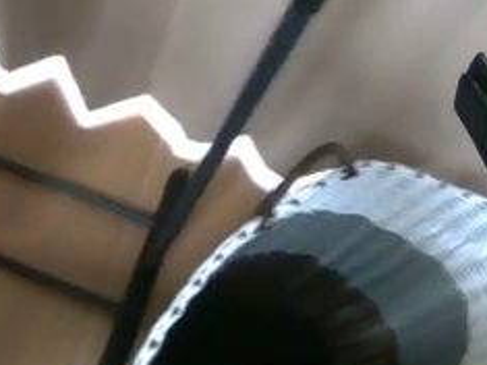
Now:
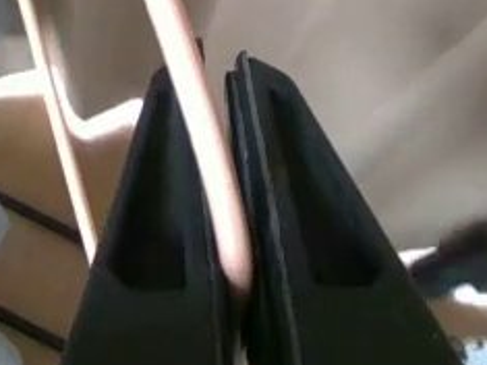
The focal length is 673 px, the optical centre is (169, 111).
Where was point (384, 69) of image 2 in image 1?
out of view
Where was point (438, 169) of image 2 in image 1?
[325, 50]
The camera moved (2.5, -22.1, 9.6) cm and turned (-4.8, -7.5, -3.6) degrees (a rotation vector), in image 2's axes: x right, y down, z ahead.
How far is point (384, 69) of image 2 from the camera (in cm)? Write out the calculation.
Same point in image 1: out of view, so can't triangulate
Depth: about 70.1 cm
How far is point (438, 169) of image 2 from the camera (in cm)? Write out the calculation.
Same point in image 1: (325, 50)
Lens distortion: small
Without the rotation = (325, 50) rotated by (4.8, 7.5, 3.6) degrees = (429, 2)
Parallax in y = 2 - 169 = -167 px
Pixels from centre = 2 - 111 = -109 px
Depth = (focal length * move down - pixels from centre * move ahead) / parallax = (673 * (-22.1) - (-109) * 9.6) / (-167) = (-14873.3 - (-1046.4)) / (-167) = -13826.9 / (-167) = 82.8 cm
